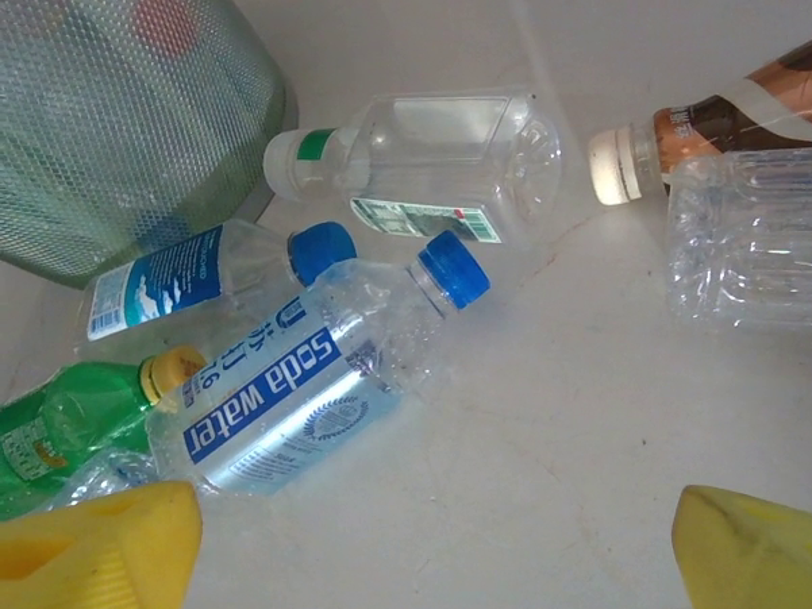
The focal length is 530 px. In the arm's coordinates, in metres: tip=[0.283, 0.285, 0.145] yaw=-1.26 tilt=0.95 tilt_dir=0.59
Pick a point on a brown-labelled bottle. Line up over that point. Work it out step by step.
Brown-labelled bottle: at (757, 112)
Going straight down, the gripper lands at: (555, 539)
Gap right in the picture ≈ 0.093 m
Gap up in the picture ≈ 0.143 m
Picture right, in the arm's axes = (cos(yaw), sin(yaw)) = (cos(-1.26), sin(-1.26)) = (0.306, -0.952)
Picture up, in the arm's axes = (-sin(yaw), cos(yaw)) = (0.952, 0.306)
Move = gap right * picture right + gap up * picture up = 0.093 * (0.306, -0.952) + 0.143 * (0.952, 0.306) = (0.165, -0.045) m
Target = tip + move = (0.283, 0.285) + (0.165, -0.045) = (0.448, 0.240) m
Length of the move = sqrt(0.165^2 + (-0.045)^2) = 0.171 m
Lined up already (within 0.02 m)? 0.171 >= 0.02, so no
